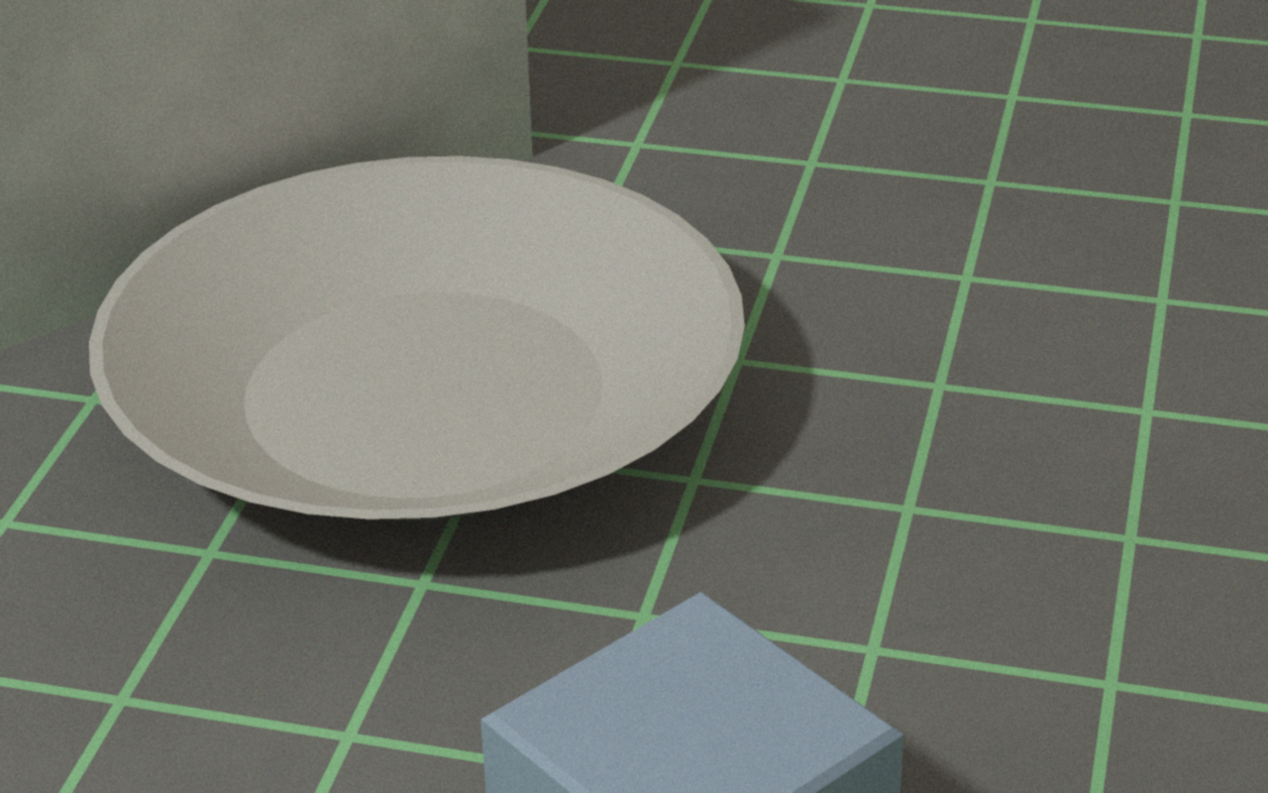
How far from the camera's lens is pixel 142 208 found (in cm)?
62.0

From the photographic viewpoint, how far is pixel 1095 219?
0.66 meters

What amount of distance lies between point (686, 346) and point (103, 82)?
0.498 ft

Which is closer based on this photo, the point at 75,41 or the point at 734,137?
the point at 75,41

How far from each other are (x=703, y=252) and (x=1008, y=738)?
157mm

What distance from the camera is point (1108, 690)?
50.8 centimetres

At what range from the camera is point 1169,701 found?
0.51 m

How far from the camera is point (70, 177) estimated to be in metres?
0.60

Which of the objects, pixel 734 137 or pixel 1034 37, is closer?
pixel 734 137

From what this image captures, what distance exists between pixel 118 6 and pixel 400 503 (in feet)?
0.46

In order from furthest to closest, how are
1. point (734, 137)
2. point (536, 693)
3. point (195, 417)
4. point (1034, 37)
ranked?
point (1034, 37) → point (734, 137) → point (195, 417) → point (536, 693)

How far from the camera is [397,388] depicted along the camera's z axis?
23.30 inches

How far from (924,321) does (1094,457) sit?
0.07 metres

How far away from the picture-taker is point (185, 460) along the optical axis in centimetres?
54.0

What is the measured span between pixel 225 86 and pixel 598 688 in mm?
241

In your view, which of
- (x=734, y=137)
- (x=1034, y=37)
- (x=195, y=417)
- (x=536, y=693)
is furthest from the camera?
(x=1034, y=37)

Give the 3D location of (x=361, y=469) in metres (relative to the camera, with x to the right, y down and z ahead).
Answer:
(-0.061, 0.016, 0.566)

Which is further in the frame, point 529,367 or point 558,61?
point 558,61

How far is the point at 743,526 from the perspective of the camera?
0.55 meters

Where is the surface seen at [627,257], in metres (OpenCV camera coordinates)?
(-0.002, -0.034, 0.615)

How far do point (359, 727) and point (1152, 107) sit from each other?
0.32 meters

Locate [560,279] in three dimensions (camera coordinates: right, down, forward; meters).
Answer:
(-0.018, -0.029, 0.621)

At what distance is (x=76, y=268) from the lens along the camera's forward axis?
616mm
